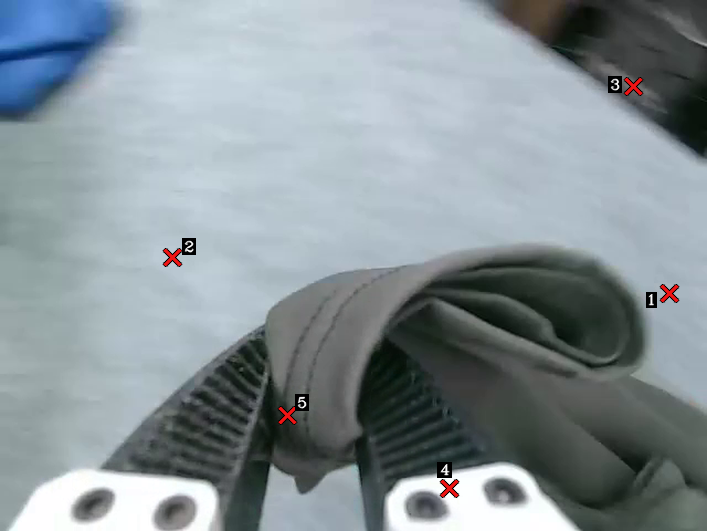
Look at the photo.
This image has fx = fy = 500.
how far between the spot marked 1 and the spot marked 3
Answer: Around 106.5 cm.
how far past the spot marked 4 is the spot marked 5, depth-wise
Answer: by 3.2 cm
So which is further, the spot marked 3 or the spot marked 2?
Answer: I think the spot marked 3.
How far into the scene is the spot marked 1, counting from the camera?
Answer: Close to 30.4 cm.
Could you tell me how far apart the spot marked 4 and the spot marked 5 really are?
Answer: That's roughly 4.3 cm.
